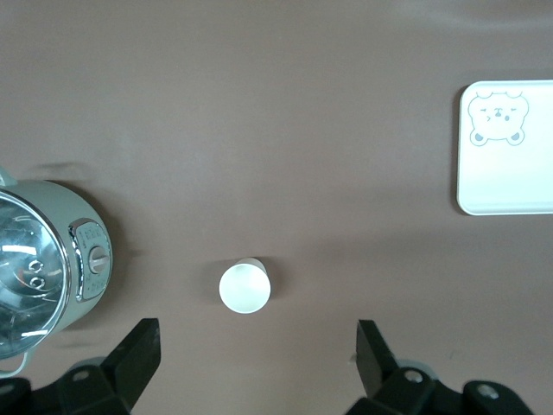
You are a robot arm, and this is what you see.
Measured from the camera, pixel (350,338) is 23.5 inches away.
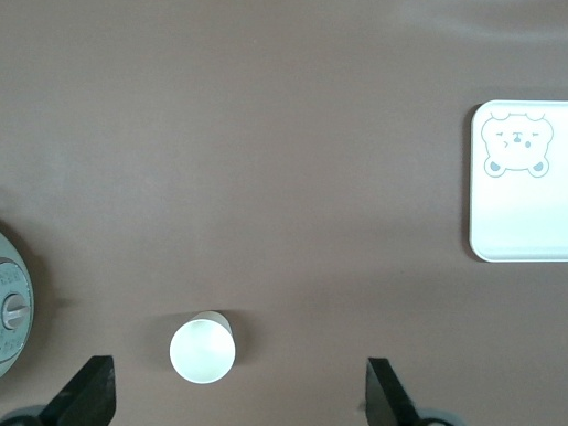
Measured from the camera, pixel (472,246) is 23.4 inches away.
